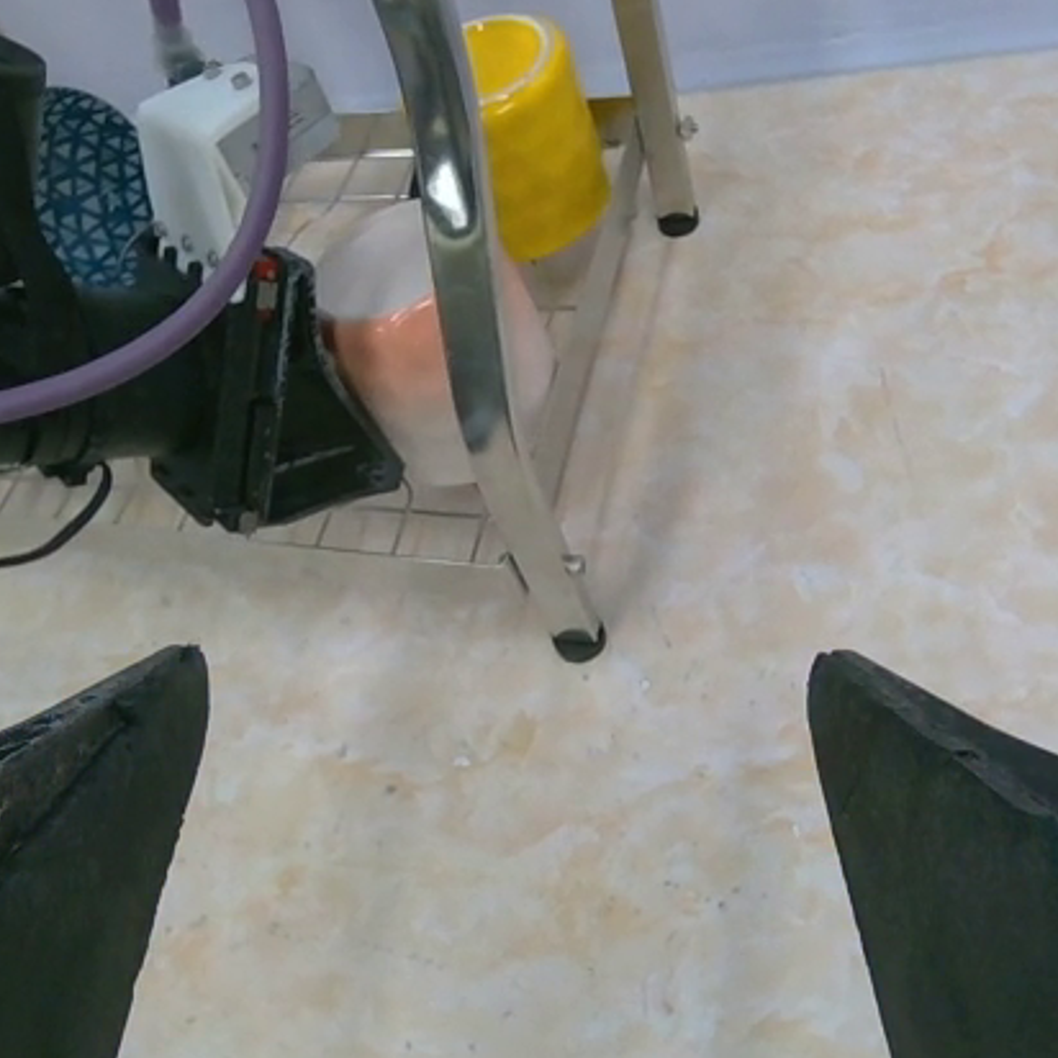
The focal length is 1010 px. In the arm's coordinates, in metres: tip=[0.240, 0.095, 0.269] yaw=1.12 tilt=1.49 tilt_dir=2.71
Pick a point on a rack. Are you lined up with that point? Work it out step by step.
Rack: pixel (496, 504)
Spot straight below the gripper: (699, 1000)
Gap right in the image ≈ -0.045 m
Gap up in the image ≈ 0.143 m
Image right, in the arm's axes = (cos(yaw), sin(yaw)) = (cos(1.12), sin(1.12)) = (0.436, 0.900)
Image up, in the arm's axes = (-sin(yaw), cos(yaw)) = (-0.900, 0.436)
Move = gap right × image right + gap up × image up = -0.045 × (0.436, 0.900) + 0.143 × (-0.900, 0.436) = (-0.148, 0.022) m
Target = tip + move = (0.240, 0.095) + (-0.148, 0.022) = (0.092, 0.117) m
Length of the move = √((-0.148)² + 0.022²) = 0.150 m
Lined up (within 0.02 m)? 0.150 ≥ 0.02, so no
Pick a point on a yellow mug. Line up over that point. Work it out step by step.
Yellow mug: pixel (548, 175)
Spot straight below the gripper: (699, 1000)
Gap right in the image ≈ -0.026 m
Gap up in the image ≈ 0.336 m
Image right, in the arm's axes = (cos(yaw), sin(yaw)) = (cos(1.12), sin(1.12)) = (0.436, 0.900)
Image up, in the arm's axes = (-sin(yaw), cos(yaw)) = (-0.900, 0.436)
Move = gap right × image right + gap up × image up = -0.026 × (0.436, 0.900) + 0.336 × (-0.900, 0.436) = (-0.314, 0.123) m
Target = tip + move = (0.240, 0.095) + (-0.314, 0.123) = (-0.074, 0.218) m
Length of the move = √((-0.314)² + 0.123²) = 0.337 m
Lined up to begin with (within 0.02 m)? 0.337 ≥ 0.02, so no
